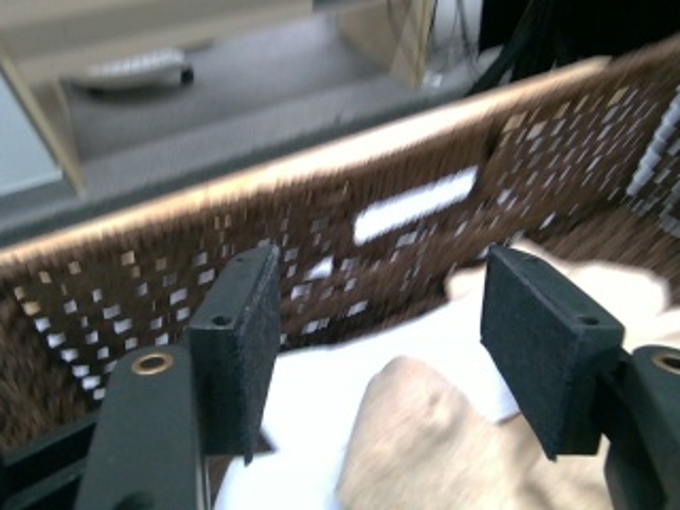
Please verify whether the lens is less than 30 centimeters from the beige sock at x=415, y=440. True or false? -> True.
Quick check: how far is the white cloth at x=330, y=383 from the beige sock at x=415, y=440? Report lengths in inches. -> 2.7 inches.
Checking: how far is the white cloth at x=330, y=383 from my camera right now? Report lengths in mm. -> 243 millimeters.
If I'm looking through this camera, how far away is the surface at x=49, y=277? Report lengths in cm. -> 16.9 centimeters.
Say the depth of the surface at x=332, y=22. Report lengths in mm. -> 2051 millimeters.
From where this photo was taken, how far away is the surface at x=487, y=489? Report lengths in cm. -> 19.3 centimeters.
